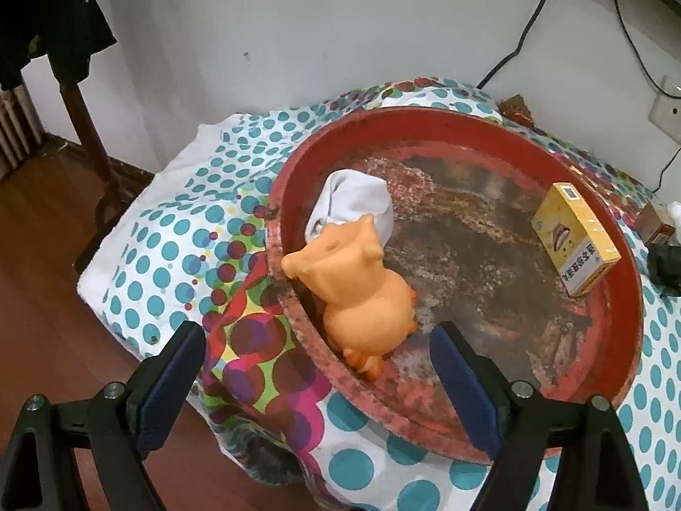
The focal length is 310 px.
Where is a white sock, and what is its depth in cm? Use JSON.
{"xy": [354, 201], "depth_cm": 19.2}
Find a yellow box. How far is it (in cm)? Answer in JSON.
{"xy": [573, 244], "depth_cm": 19.1}
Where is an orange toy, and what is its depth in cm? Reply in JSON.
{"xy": [354, 295], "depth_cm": 14.3}
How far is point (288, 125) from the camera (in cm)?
55.9
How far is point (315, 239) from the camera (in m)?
0.164
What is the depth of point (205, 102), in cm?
69.4
